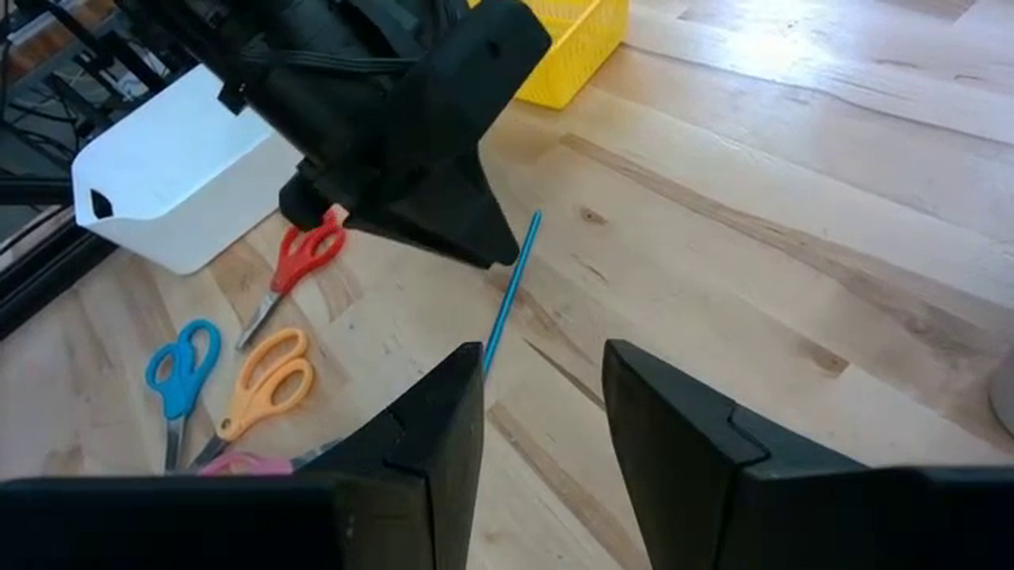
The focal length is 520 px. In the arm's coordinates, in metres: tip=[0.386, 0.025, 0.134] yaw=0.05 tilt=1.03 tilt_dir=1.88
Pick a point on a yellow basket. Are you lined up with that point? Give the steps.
Yellow basket: at (587, 22)
Where the gripper would land, going straight down: (664, 507)
Gap right in the image ≈ 0.010 m, after correcting for the viewing angle (in raw pixels, the point is left of the landing spot)
Gap up in the image ≈ 0.290 m
Image right, in the arm's axes = (cos(yaw), sin(yaw)) = (cos(0.05), sin(0.05)) = (0.999, 0.050)
Image up, in the arm's axes = (-sin(yaw), cos(yaw)) = (-0.050, 0.999)
Move = gap right × image right + gap up × image up = 0.010 × (0.999, 0.050) + 0.290 × (-0.050, 0.999) = (-0.005, 0.290) m
Target = tip + move = (0.386, 0.025) + (-0.005, 0.290) = (0.381, 0.315) m
Length of the move = √((-0.005)² + 0.290²) = 0.290 m
Lined up (within 0.02 m)? 0.290 ≥ 0.02, so no
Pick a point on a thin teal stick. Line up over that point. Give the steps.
Thin teal stick: at (536, 216)
Where the gripper would land, going straight down: (664, 507)
Gap right in the image ≈ -0.049 m
Gap up in the image ≈ 0.179 m
Image right, in the arm's axes = (cos(yaw), sin(yaw)) = (cos(0.05), sin(0.05)) = (0.999, 0.050)
Image up, in the arm's axes = (-sin(yaw), cos(yaw)) = (-0.050, 0.999)
Move = gap right × image right + gap up × image up = -0.049 × (0.999, 0.050) + 0.179 × (-0.050, 0.999) = (-0.058, 0.176) m
Target = tip + move = (0.386, 0.025) + (-0.058, 0.176) = (0.328, 0.201) m
Length of the move = √((-0.058)² + 0.176²) = 0.185 m
Lined up before the move (within 0.02 m)? 0.185 ≥ 0.02, so no
